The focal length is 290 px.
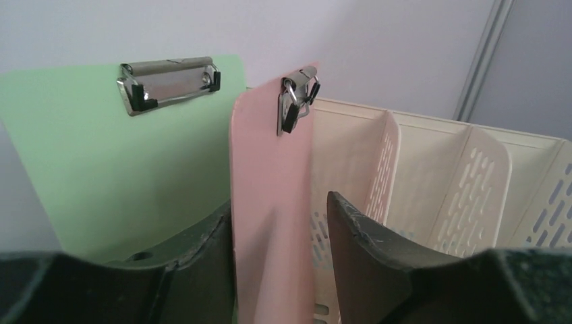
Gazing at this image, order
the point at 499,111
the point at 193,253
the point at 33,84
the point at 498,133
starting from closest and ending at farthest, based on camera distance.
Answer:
the point at 193,253
the point at 33,84
the point at 498,133
the point at 499,111

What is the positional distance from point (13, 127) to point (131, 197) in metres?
0.064

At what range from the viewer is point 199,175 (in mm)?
227

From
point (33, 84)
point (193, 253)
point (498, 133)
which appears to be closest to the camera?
point (193, 253)

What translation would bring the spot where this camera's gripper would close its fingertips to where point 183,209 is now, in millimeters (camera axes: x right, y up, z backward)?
(-73, -15, -58)

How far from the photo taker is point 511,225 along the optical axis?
304 millimetres

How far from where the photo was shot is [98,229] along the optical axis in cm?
14.6

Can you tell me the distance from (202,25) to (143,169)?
0.511ft

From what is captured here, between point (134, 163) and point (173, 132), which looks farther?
point (173, 132)

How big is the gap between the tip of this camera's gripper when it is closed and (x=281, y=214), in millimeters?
36

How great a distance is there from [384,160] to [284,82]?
14.5 cm

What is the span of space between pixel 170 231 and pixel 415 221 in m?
0.260

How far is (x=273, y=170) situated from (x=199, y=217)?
10.3 centimetres

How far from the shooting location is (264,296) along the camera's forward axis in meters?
0.151

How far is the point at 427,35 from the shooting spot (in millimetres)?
500

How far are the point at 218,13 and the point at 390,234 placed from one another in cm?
25.7

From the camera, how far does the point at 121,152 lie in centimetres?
16.0

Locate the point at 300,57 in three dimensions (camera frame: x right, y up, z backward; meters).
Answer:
(0.016, 0.126, -0.346)

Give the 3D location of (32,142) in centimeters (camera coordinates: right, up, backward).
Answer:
(-10.7, 0.9, -12.0)

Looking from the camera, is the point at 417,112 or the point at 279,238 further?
the point at 417,112

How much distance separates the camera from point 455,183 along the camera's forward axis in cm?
29.2

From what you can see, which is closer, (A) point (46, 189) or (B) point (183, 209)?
(A) point (46, 189)

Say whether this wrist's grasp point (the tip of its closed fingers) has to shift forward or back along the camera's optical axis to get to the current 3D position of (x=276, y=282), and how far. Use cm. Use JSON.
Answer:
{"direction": "forward", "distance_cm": 2.8}

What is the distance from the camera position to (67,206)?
132mm

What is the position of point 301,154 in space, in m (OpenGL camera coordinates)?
(0.012, 0.008, -0.244)

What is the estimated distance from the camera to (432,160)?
0.296 m

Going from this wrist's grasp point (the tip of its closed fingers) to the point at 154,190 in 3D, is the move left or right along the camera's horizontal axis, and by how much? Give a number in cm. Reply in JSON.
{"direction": "left", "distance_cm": 8.3}
